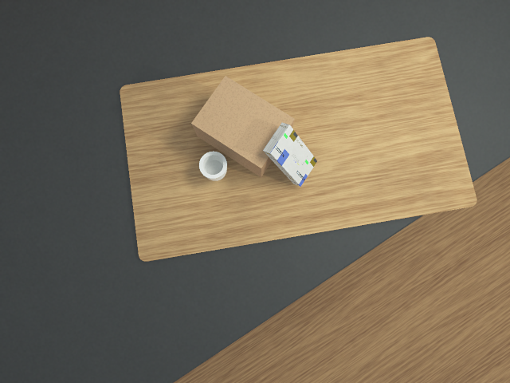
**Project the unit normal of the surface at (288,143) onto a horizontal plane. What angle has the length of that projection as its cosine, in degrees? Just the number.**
37

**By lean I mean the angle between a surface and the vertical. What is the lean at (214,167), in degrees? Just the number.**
90

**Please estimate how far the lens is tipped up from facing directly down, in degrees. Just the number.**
10

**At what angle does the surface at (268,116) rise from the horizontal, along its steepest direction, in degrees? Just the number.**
0

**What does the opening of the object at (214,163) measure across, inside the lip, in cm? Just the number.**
2.6

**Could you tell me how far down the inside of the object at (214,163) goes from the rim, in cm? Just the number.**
2.1

